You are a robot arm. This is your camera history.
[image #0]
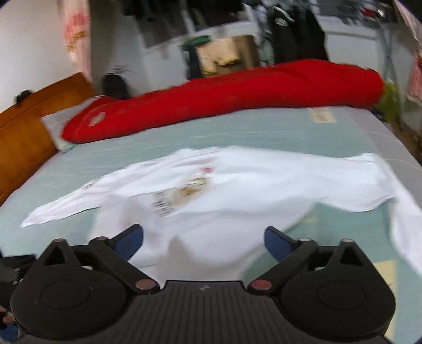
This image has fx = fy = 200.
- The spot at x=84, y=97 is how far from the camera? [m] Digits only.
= 1.47
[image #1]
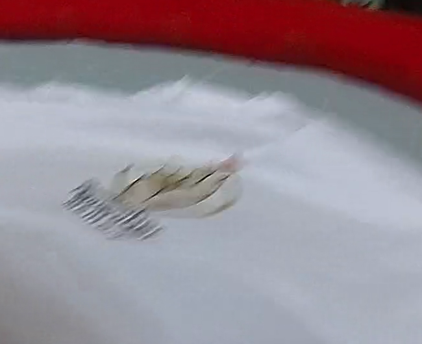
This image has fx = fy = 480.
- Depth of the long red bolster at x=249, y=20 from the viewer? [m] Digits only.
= 0.79
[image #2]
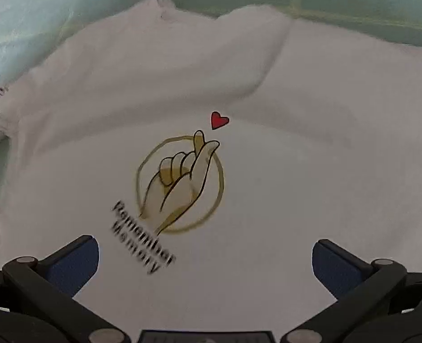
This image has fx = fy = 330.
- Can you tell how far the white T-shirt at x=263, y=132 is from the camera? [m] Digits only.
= 0.25
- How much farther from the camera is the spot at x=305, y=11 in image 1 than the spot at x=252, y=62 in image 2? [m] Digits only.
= 0.55
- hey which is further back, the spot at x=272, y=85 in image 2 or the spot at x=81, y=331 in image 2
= spot at x=272, y=85 in image 2
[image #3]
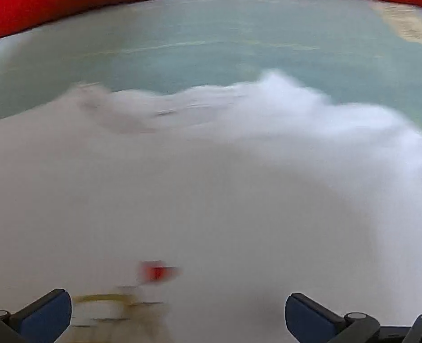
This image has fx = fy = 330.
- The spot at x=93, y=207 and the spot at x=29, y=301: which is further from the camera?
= spot at x=93, y=207
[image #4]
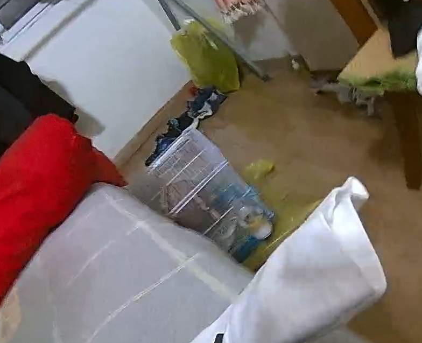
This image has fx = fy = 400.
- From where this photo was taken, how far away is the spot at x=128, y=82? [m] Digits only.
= 2.31
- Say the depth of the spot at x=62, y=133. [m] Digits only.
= 0.62
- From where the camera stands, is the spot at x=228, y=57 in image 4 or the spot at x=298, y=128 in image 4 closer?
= spot at x=298, y=128 in image 4
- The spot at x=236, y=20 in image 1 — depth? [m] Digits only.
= 0.79
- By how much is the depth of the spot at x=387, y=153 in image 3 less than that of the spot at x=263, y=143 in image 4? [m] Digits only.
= 1.22
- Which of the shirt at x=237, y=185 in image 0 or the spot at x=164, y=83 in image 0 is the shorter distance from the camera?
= shirt at x=237, y=185 in image 0
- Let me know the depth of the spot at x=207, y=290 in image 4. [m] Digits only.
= 0.31
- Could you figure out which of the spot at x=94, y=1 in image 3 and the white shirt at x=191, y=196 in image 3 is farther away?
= spot at x=94, y=1 in image 3
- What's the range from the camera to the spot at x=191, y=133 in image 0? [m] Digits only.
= 0.59
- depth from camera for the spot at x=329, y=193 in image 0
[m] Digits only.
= 0.26
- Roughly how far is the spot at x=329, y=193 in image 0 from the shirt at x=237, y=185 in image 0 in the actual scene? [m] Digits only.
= 0.15
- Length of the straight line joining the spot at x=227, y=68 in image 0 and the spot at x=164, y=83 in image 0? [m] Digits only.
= 1.22
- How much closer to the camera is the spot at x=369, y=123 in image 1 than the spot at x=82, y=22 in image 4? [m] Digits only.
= 1.58
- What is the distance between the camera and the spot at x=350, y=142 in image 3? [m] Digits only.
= 0.22
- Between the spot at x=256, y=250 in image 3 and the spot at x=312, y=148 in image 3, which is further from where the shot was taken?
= spot at x=312, y=148 in image 3
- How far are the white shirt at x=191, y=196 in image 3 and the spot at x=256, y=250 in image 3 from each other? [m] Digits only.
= 0.05
